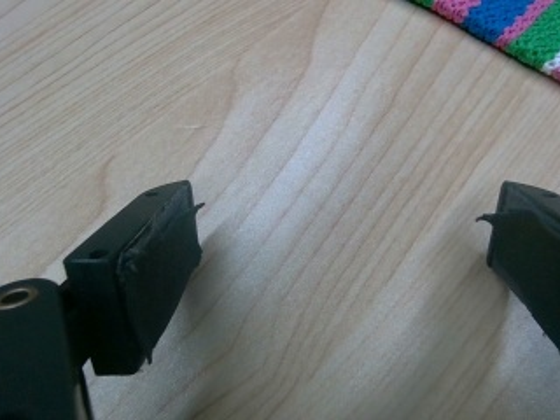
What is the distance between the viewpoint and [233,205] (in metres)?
0.111

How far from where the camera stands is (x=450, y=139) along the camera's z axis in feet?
0.375

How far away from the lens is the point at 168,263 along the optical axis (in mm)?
81

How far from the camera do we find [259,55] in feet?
0.444

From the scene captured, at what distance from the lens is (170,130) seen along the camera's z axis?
12.5cm

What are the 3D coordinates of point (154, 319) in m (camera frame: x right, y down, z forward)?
(-0.024, 0.021, 0.075)

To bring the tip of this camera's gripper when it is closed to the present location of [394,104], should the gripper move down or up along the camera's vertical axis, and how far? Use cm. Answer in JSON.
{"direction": "up", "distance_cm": 3.7}

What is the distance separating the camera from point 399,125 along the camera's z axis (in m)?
0.118

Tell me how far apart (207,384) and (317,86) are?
9.5cm

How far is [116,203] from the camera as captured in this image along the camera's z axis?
0.376 feet

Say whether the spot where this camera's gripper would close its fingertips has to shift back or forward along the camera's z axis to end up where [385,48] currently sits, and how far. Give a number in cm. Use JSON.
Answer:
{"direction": "forward", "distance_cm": 2.3}

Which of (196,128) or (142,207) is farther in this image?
(196,128)

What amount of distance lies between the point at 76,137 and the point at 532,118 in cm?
14.7

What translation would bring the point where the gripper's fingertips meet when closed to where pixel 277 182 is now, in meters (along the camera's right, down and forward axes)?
(-0.021, -0.010, 0.003)

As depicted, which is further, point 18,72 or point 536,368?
point 18,72

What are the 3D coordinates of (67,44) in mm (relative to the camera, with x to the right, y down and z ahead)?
(-77, -60, 145)

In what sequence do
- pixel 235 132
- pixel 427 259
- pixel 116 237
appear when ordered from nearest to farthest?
1. pixel 116 237
2. pixel 427 259
3. pixel 235 132

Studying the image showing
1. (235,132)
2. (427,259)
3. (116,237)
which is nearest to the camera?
(116,237)

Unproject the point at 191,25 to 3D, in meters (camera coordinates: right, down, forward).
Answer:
(-0.033, -0.069, 0.145)

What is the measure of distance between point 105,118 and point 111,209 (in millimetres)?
34

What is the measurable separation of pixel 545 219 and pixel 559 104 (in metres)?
0.072

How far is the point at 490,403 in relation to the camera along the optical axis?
8.4cm

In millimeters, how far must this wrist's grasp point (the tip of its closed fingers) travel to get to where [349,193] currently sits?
7

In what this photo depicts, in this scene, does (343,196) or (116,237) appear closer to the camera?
(116,237)

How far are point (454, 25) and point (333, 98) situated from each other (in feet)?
0.188

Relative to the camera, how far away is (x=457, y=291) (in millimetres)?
94

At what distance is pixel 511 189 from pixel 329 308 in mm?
52
